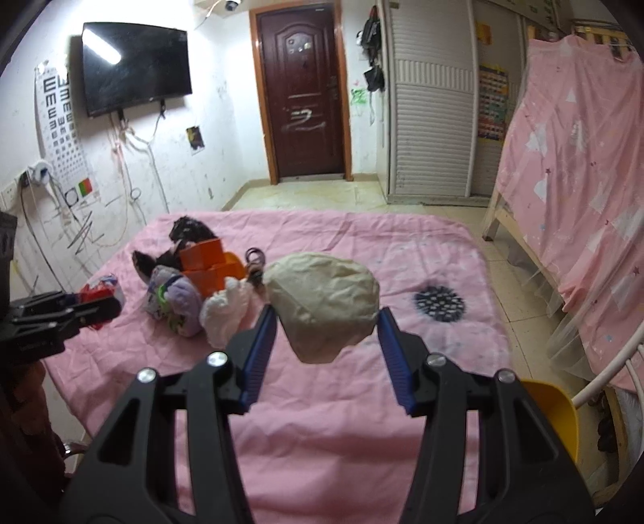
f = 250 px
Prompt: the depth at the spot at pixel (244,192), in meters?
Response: Around 2.592 m.

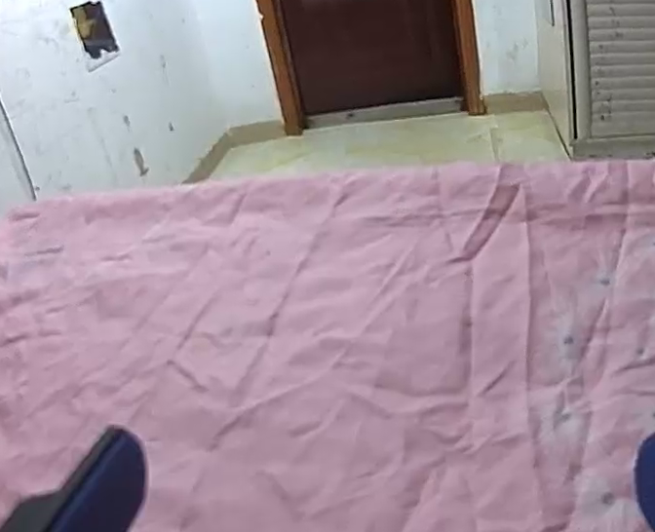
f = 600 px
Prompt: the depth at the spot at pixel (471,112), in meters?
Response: Around 2.531 m.

